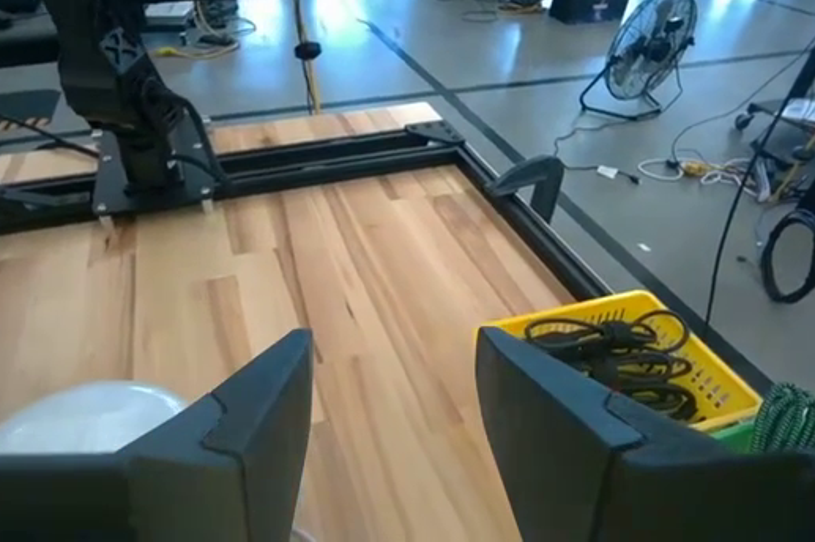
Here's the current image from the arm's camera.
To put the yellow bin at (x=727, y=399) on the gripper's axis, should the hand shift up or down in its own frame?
Down.
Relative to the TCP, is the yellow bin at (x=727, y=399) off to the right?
Yes.
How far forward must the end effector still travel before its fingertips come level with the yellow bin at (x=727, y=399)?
18.5cm.
